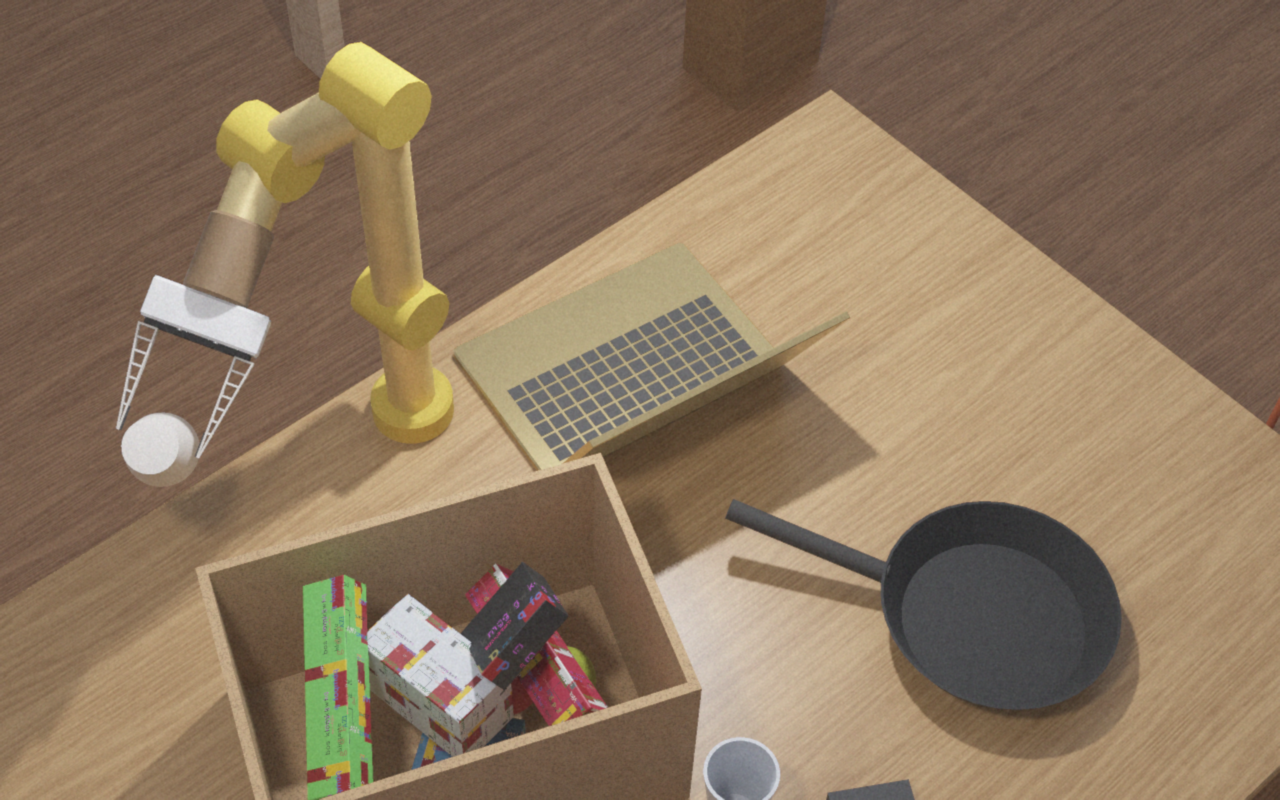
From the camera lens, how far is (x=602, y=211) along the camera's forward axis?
126.33 inches

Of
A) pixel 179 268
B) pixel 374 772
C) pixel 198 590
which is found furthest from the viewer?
pixel 179 268

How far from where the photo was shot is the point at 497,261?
10.277 feet

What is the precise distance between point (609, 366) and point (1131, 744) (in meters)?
0.681

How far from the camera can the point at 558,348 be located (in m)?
2.035

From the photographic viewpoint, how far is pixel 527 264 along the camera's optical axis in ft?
10.270

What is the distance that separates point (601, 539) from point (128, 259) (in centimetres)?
163.9

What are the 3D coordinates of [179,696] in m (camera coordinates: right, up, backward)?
(-0.450, -0.290, -1.778)

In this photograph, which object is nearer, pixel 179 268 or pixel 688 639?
pixel 688 639

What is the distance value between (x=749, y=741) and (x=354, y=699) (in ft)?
1.183

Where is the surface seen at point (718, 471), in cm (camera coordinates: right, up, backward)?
(8.4, -7.7, -195.5)

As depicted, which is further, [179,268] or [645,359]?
[179,268]

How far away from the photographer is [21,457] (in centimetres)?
286.2

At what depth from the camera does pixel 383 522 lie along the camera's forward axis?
1645 mm

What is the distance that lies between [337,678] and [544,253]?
5.403 ft

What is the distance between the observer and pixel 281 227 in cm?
316.7

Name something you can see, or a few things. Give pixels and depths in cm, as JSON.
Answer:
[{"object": "laptop", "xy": [621, 358], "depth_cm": 202.9}, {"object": "pan", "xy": [984, 599], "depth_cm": 186.3}]

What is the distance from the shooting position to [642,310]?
2.072m
